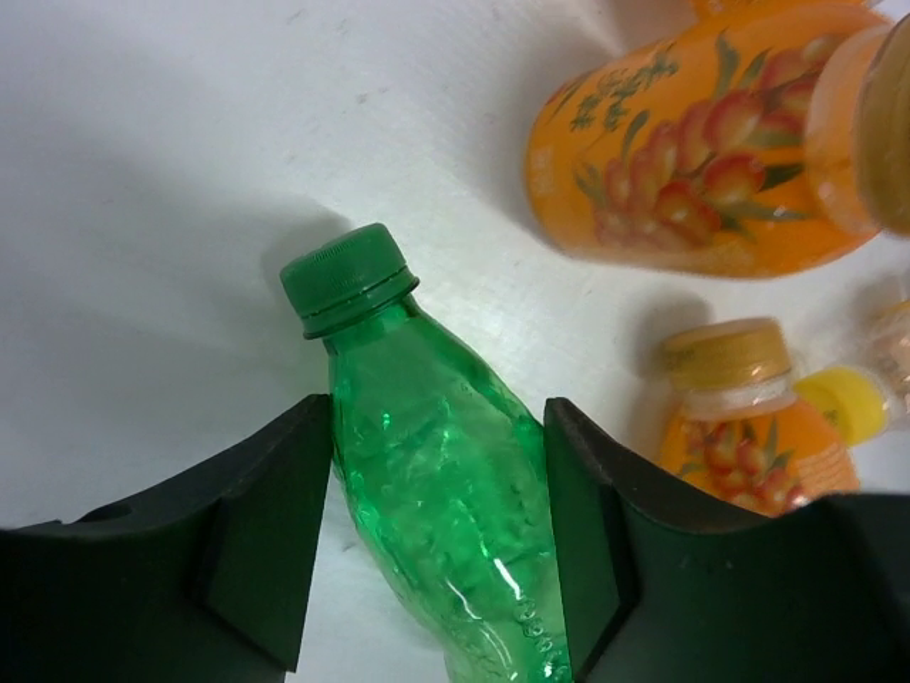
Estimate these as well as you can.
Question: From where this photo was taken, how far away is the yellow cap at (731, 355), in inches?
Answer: About 7.4 in.

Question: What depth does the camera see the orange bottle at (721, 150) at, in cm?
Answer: About 11.2 cm.

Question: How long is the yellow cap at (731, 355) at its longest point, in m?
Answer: About 0.041 m.

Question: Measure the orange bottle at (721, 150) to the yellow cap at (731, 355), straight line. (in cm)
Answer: About 9.6 cm.

